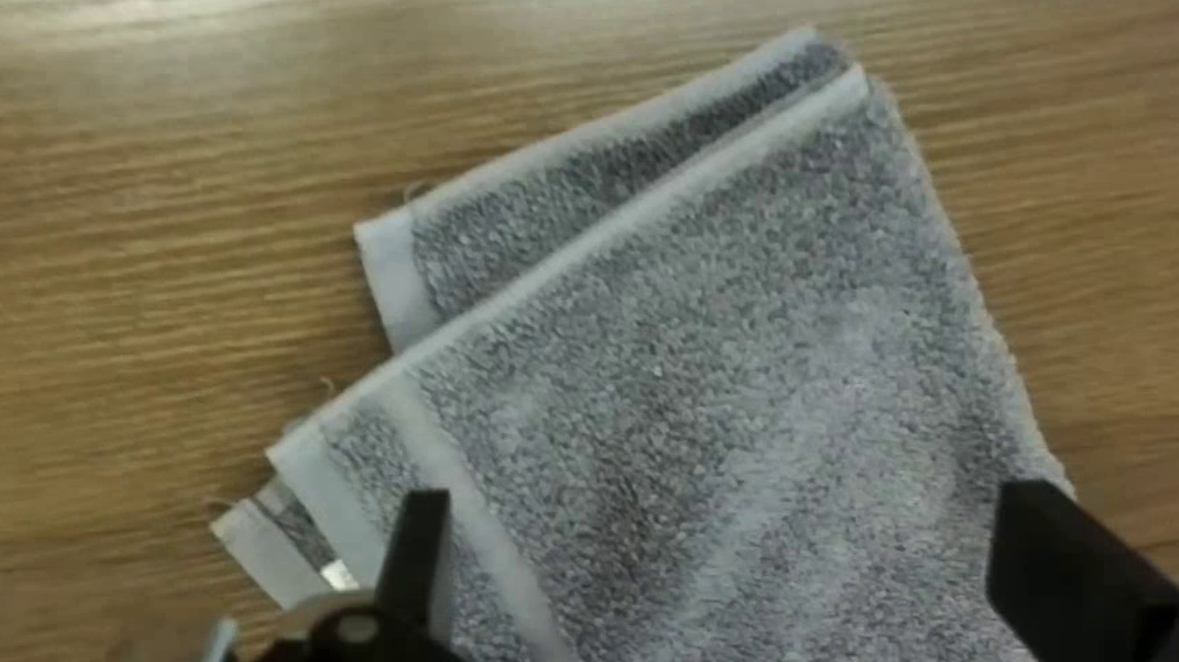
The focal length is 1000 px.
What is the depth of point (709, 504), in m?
0.280
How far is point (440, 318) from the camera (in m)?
0.266
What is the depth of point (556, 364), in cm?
26.5
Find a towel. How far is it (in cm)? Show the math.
Location: (446, 249)
Edge pixels: (371, 292), (801, 28)
Size in pixels = √((801 − 371)² + (292 − 28)²) = 505 px
True size ≈ 12.9 cm
Distance from the camera = focal length × true size ÷ size in pixels = 1000 × 12.9 ÷ 505 = 25.5 cm
